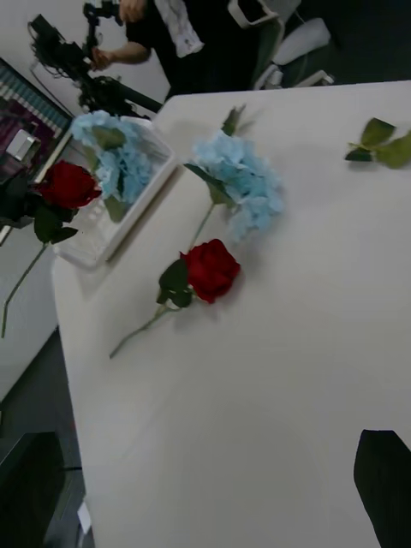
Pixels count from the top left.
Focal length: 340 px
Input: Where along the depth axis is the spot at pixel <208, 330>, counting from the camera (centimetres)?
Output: Approximately 47.0 centimetres.
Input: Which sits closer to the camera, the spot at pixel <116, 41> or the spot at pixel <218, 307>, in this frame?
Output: The spot at pixel <218, 307>.
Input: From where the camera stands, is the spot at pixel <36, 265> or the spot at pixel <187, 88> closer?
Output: The spot at pixel <187, 88>.
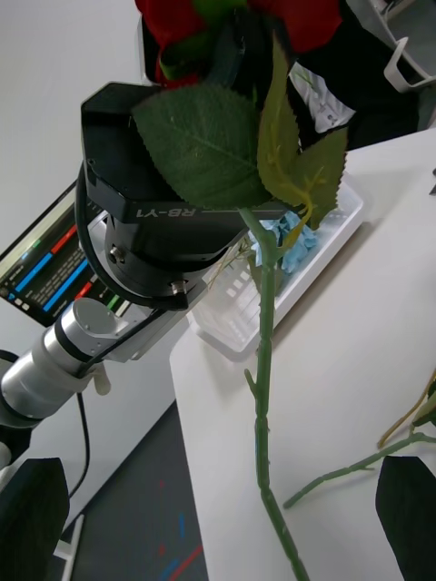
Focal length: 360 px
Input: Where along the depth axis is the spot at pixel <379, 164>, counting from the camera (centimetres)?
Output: Approximately 71.3 centimetres.
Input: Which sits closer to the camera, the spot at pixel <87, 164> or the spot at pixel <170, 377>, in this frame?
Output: The spot at pixel <87, 164>.
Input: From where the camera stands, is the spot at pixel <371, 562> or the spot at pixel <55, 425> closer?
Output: The spot at pixel <371, 562>.
